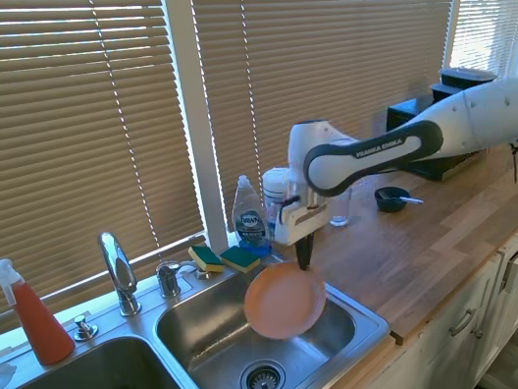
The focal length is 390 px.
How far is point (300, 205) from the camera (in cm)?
86.5
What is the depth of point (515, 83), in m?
0.651
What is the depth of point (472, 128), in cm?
67.2
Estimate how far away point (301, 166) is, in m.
0.837
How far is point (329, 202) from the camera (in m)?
0.968
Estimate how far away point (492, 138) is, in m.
0.677
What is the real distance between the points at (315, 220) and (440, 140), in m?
0.357
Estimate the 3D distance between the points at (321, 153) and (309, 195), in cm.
14.9
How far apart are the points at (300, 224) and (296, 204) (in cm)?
4.5
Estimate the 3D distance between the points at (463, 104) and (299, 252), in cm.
48.3
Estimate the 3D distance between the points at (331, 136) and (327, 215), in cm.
22.8
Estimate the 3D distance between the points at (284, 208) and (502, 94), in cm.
45.4
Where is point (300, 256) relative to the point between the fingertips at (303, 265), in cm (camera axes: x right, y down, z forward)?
-0.7, -2.4, -2.0
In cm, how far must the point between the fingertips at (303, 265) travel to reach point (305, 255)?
3.8
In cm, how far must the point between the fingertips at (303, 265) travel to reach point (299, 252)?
4.3
